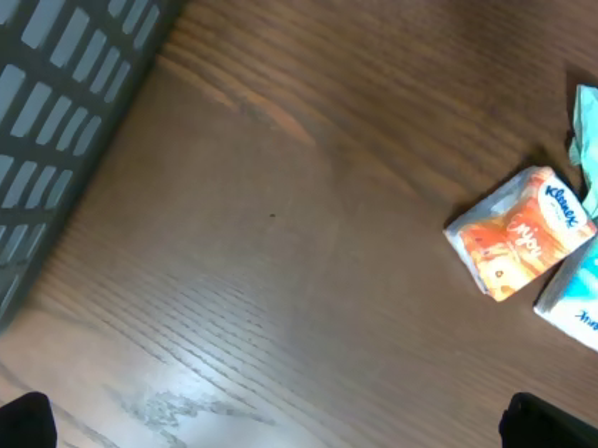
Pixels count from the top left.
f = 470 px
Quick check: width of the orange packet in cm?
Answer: Roughly 7.4 centimetres.
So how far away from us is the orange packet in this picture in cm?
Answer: Roughly 27.1 centimetres.
